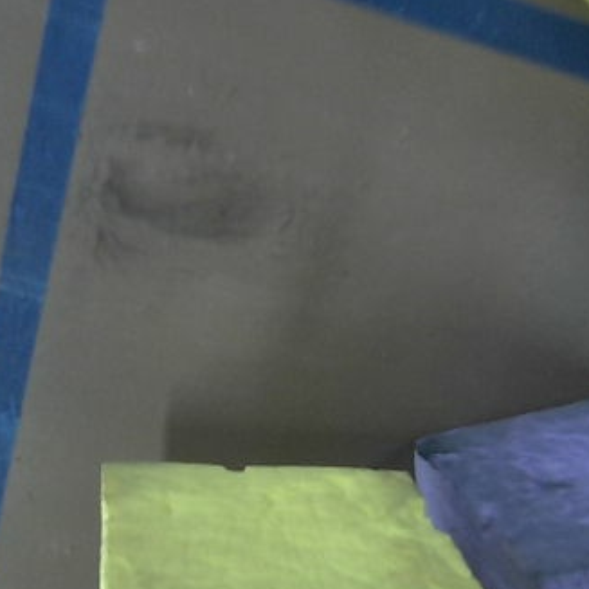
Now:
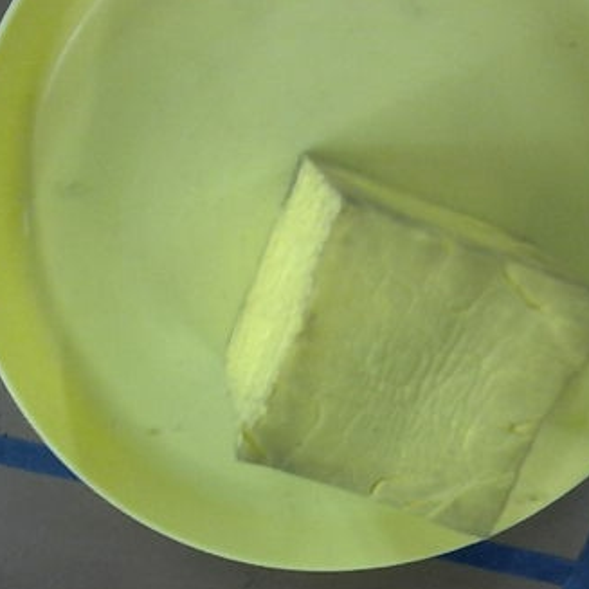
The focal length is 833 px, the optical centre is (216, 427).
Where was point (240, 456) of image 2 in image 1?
out of view
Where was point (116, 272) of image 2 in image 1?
out of view
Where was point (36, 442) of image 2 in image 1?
out of view
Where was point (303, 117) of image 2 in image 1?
out of view
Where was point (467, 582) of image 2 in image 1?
out of view
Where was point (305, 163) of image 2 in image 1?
out of view
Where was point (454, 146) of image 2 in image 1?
out of view
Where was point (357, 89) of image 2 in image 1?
out of view
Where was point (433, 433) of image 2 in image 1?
out of view
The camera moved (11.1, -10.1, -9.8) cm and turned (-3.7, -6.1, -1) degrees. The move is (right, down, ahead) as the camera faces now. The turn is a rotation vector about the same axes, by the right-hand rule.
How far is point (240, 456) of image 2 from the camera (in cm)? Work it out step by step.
Match in image 1: out of view, so can't triangulate
Depth by eye ≈ 17.9 cm
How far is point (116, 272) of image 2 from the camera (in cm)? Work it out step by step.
Match in image 1: out of view, so can't triangulate
Depth by eye ≈ 22.1 cm
